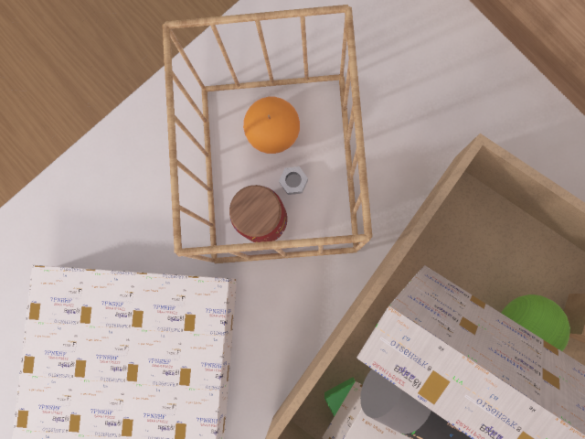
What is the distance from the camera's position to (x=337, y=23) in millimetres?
795

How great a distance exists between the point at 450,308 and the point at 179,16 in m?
1.218

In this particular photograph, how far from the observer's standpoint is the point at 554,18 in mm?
741

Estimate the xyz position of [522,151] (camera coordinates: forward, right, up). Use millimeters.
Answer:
(765, 293, 87)

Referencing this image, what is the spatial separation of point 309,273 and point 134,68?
99.1 centimetres

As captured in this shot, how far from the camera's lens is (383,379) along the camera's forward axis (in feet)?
1.901

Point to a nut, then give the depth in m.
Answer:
(291, 172), 0.761 m

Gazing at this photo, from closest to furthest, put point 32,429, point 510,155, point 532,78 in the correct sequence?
point 510,155
point 32,429
point 532,78

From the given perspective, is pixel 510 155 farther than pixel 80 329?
No

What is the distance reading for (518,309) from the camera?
68.2cm

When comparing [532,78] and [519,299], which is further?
[532,78]

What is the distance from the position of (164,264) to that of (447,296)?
0.361 metres

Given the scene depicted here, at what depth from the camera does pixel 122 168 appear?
788 mm

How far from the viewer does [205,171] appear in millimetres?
782

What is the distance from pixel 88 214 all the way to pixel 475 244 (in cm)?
49.9

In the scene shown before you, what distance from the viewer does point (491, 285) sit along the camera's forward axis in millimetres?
746

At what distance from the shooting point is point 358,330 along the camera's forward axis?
0.747 metres

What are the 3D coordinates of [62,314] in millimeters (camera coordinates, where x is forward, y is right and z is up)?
(705, -270, -111)
